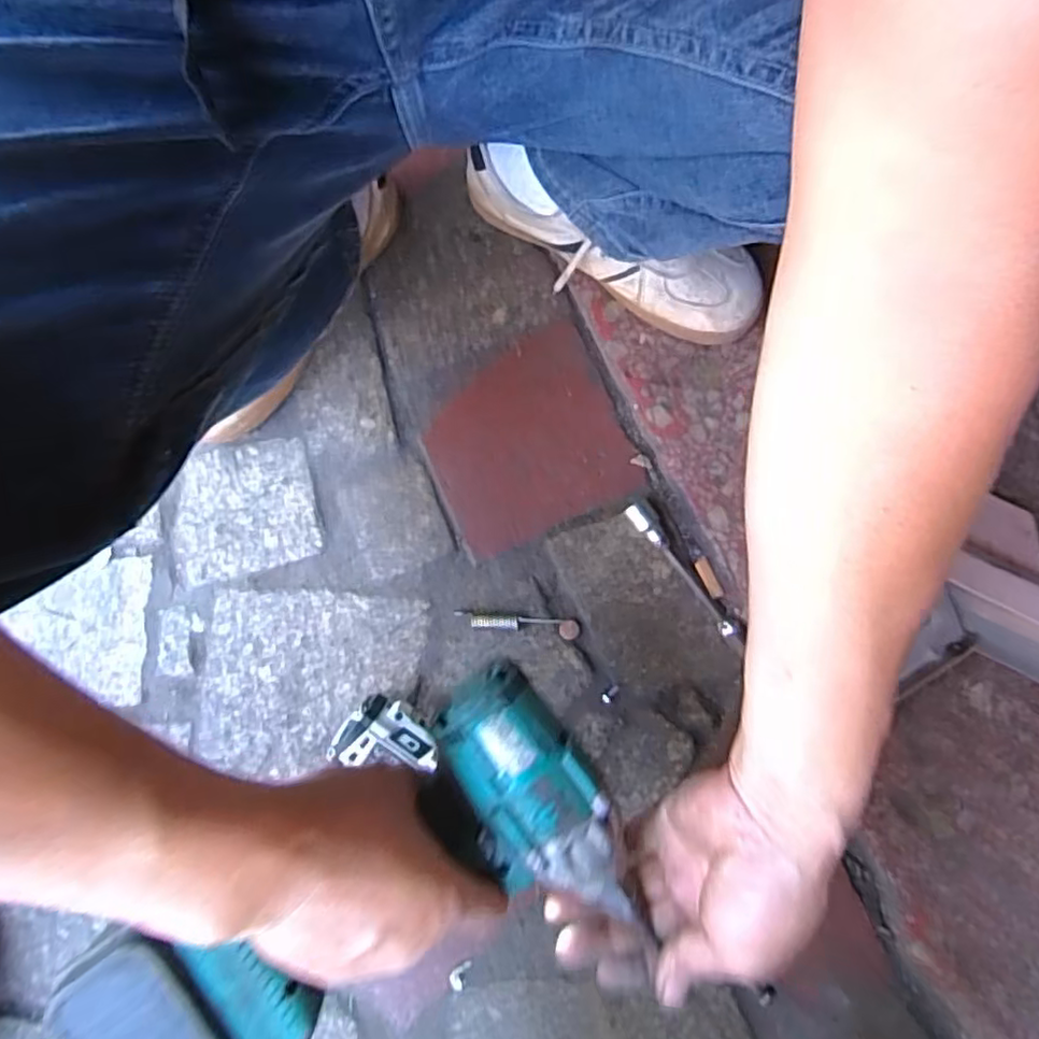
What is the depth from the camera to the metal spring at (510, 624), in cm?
52.6
